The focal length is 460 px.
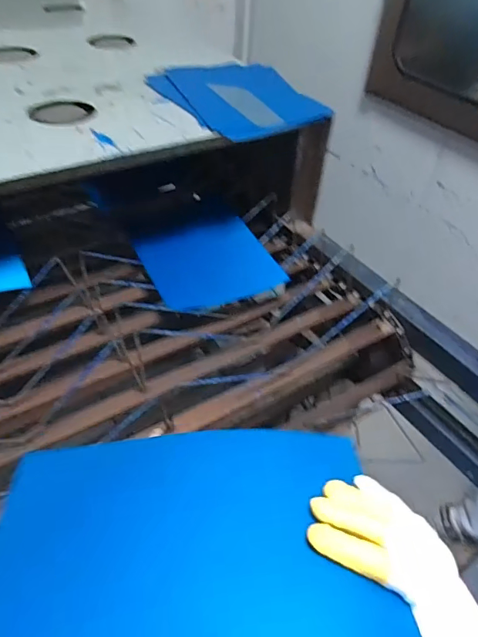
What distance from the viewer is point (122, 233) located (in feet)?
3.070

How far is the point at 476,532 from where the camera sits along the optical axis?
1.335 metres

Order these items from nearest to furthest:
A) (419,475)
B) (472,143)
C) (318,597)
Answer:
1. (318,597)
2. (472,143)
3. (419,475)

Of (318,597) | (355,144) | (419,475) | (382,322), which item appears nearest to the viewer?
(318,597)

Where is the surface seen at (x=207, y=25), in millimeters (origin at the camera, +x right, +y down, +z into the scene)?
(-135, -1266, 1971)

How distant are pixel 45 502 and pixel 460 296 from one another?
5.427 ft

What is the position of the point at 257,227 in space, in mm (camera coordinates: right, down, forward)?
(39, -194, 976)

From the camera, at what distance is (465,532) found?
4.476 ft

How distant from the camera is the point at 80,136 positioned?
690 millimetres

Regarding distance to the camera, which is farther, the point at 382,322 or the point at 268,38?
the point at 268,38

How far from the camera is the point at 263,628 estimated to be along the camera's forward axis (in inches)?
15.10

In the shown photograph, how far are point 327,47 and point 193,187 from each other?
4.247 feet

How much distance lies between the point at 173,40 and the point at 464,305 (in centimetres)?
160.9

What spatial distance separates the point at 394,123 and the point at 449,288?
0.633m

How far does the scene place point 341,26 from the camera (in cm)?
181.8

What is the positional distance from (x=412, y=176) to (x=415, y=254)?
0.968ft

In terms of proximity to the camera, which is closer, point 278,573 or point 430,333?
point 278,573

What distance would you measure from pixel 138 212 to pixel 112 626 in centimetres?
78.1

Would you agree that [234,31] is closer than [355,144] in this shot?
No

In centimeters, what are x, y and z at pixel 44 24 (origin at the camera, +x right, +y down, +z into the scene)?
(-54.2, -81.9, 127.3)

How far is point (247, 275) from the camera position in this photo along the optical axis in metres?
0.804

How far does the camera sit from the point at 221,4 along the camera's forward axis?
1.948 m

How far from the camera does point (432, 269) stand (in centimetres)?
174.1
